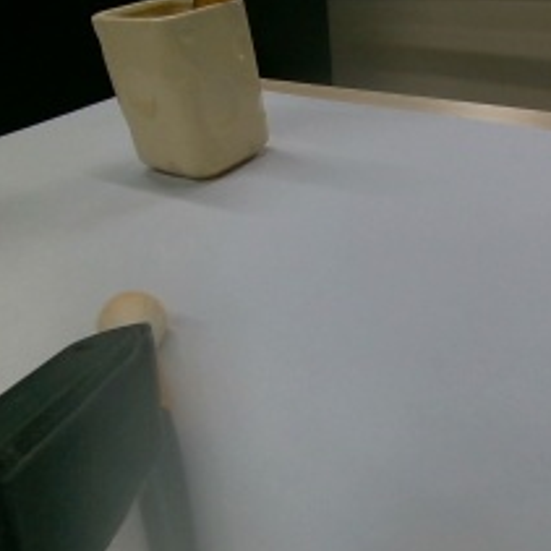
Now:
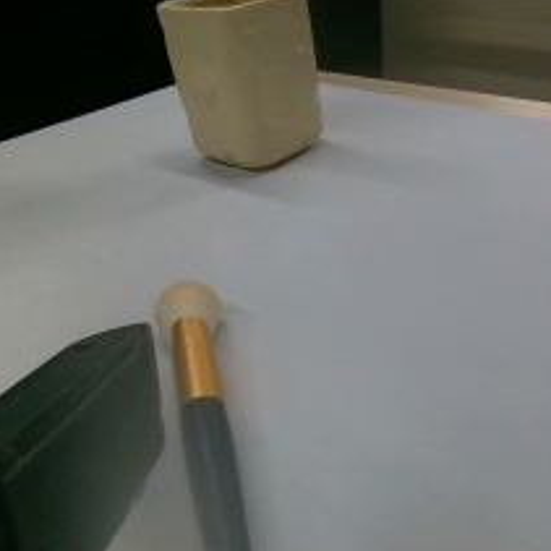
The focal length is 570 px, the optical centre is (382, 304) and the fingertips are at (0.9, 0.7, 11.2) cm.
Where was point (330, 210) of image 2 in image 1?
[278, 216]
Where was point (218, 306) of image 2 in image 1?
[163, 317]
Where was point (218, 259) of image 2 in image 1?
[164, 270]
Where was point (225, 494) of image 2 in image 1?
[177, 504]
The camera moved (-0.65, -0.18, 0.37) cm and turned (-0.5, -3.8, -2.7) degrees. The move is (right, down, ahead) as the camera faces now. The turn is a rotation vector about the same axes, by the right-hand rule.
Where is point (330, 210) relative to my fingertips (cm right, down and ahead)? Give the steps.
Match in image 1: (278, 216)
Lens distortion: small
Without the rotation = (278, 216) rotated by (0.5, 3.8, 2.7) degrees = (321, 208)
Shift in x = 321 − 330 = -9 px, too small to triangulate
Estimated depth ≈ 35.1 cm
Right of the camera = (x − centre x) × depth ÷ focal length = (330 − 382) × 35.1 ÷ 570 = -3.2 cm
Down from the camera = (y − centre y) × depth ÷ focal length = (210 − 304) × 35.1 ÷ 570 = -5.8 cm
Offset = (right, down, depth) − fingertips = (-3.2, -5.8, 35.1) − (0.9, 0.7, 11.2) = (-4.1, -6.5, 23.9) cm
Is that point where the fingertips would close? no
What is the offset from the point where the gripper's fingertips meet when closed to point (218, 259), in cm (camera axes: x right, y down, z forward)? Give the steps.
Match in image 1: (164, 270)
Lens distortion: small
Without the rotation = (164, 270) rotated by (0.5, 3.8, 2.7) degrees = (208, 257)
Shift in x = 208 − 218 = -10 px
Pixels from centre = 208 − 382 = -174 px
Depth = (focal length × move right − pixels from centre × move ahead) ÷ shift = (570 × (-0.65) − (-174) × 0.37) ÷ (-10) = (-370.5 − (-64.38)) ÷ (-10) = -306.12 ÷ (-10) = 30.6 cm
Right of the camera = (x − centre x) × depth ÷ focal length = (218 − 382) × 30.6 ÷ 570 = -8.8 cm
Down from the camera = (y − centre y) × depth ÷ focal length = (259 − 304) × 30.6 ÷ 570 = -2.4 cm
Offset = (right, down, depth) − fingertips = (-8.8, -2.4, 30.6) − (0.9, 0.7, 11.2) = (-9.7, -3.1, 19.4) cm
Is that point where the fingertips would close? no
